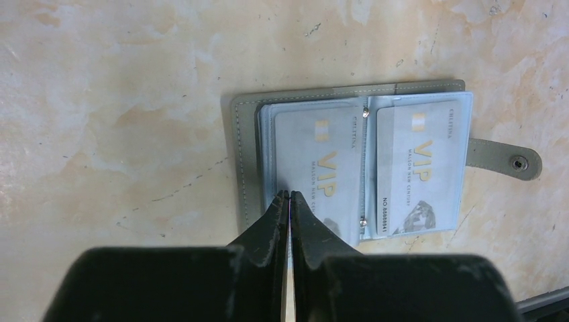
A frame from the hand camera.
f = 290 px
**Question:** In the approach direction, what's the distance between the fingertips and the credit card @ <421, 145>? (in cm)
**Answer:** 4.1

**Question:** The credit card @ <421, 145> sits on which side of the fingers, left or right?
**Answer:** right

